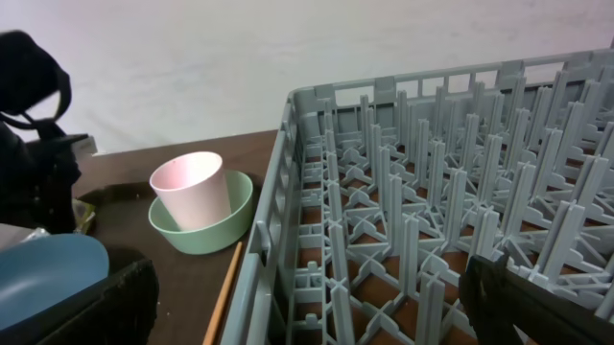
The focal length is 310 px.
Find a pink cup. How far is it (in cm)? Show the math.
Position in the image: (195, 191)
Edge pixels: (163, 201), (225, 180)
Span in pixels = √((225 - 163)² + (201 - 180)²) = 65 px
True span ≈ 6.3 cm
Distance from the camera = focal length × true span / span in pixels = 310 × 6.3 / 65 = 30.0 cm
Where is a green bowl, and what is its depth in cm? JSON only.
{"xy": [201, 241], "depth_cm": 31.6}
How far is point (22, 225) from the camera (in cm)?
33.8
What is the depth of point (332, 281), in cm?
27.2
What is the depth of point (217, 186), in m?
0.317
